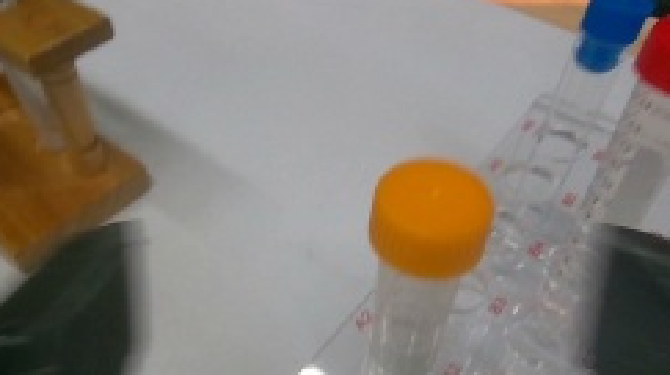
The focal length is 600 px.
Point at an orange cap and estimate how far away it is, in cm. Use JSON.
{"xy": [431, 202], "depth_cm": 10.3}
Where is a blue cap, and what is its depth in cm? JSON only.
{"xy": [621, 6], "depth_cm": 15.9}
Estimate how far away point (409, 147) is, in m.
0.297
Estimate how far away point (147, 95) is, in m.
0.326
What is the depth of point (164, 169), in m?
0.286
